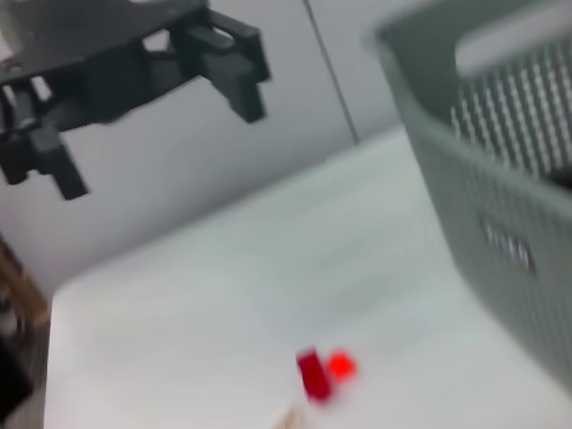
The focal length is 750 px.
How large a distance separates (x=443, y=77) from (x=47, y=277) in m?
0.52

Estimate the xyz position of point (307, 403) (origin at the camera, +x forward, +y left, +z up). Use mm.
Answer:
(490, -14, -123)

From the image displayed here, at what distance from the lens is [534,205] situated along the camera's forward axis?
317mm

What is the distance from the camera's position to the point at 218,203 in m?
0.85

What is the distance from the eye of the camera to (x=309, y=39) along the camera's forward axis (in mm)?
797

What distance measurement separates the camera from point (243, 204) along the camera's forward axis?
81.6cm

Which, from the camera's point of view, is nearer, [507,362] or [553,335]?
[553,335]

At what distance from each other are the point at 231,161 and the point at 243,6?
0.16 meters

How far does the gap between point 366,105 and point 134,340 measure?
1.208 feet

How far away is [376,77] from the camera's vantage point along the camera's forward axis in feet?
2.72

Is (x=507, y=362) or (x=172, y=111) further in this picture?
(x=172, y=111)

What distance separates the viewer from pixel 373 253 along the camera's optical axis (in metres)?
0.62

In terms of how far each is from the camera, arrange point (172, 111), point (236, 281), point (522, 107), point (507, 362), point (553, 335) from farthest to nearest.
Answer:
point (172, 111), point (236, 281), point (522, 107), point (507, 362), point (553, 335)

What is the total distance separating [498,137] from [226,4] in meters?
0.34

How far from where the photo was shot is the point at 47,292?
848 mm

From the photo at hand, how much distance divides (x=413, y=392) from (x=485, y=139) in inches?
7.85

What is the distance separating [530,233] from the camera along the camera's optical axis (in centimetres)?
33.9

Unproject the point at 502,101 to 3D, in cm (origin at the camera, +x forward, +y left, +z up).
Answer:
(54.2, -15.8, 8.2)

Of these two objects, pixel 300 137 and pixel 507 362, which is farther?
pixel 300 137

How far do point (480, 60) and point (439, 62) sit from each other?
1.167 ft

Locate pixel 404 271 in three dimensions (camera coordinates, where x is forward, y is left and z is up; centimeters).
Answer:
(57.9, -9.2, -4.4)

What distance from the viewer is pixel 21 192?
0.80m

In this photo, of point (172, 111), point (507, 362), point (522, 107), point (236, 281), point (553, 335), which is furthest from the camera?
point (172, 111)
